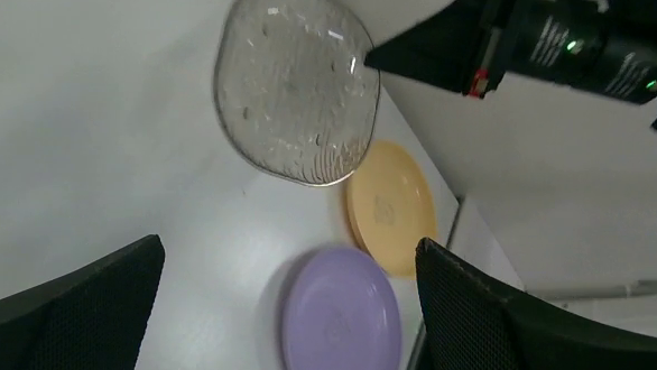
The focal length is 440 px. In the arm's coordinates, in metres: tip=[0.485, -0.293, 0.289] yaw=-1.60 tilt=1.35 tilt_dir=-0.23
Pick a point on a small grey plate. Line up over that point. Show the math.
Small grey plate: pixel (297, 92)
Spot straight below the gripper: (66, 313)
Offset right in the image ≈ 0.088 m
Offset up in the image ≈ 0.155 m
Image right, in the arm's axes = (cos(yaw), sin(yaw)) = (cos(-1.60), sin(-1.60)) = (-0.029, -1.000)
Image up, in the arm's axes = (-sin(yaw), cos(yaw)) = (1.000, -0.029)
Move = offset right × image right + offset up × image up = 0.088 × (-0.029, -1.000) + 0.155 × (1.000, -0.029) = (0.152, -0.092) m
New position = tip + move = (0.485, -0.293) + (0.152, -0.092) = (0.637, -0.385) m
Length of the move = √(0.152² + (-0.092)²) = 0.178 m
Already lined up (within 0.02 m)? 0.178 ≥ 0.02, so no
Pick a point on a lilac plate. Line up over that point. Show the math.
Lilac plate: pixel (342, 320)
Spot straight below the gripper: (66, 313)
Offset right in the image ≈ 0.305 m
Offset up in the image ≈ 0.020 m
Image right, in the arm's axes = (cos(yaw), sin(yaw)) = (cos(-1.60), sin(-1.60)) = (-0.029, -1.000)
Image up, in the arm's axes = (-sin(yaw), cos(yaw)) = (1.000, -0.029)
Move = offset right × image right + offset up × image up = 0.305 × (-0.029, -1.000) + 0.020 × (1.000, -0.029) = (0.011, -0.306) m
New position = tip + move = (0.485, -0.293) + (0.011, -0.306) = (0.496, -0.599) m
Length of the move = √(0.011² + (-0.306)²) = 0.306 m
Already lined up (within 0.02 m)? 0.306 ≥ 0.02, so no
